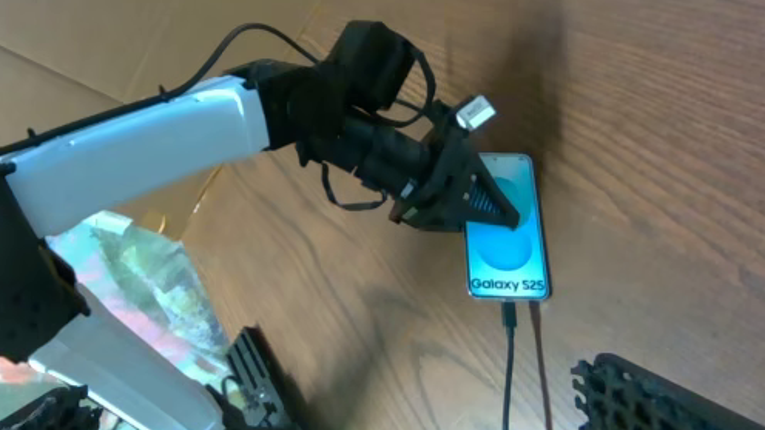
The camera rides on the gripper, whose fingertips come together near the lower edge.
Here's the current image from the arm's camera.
how far from the phone are the gripper tips right now
Report lengths in cm.
=> about 39.7 cm
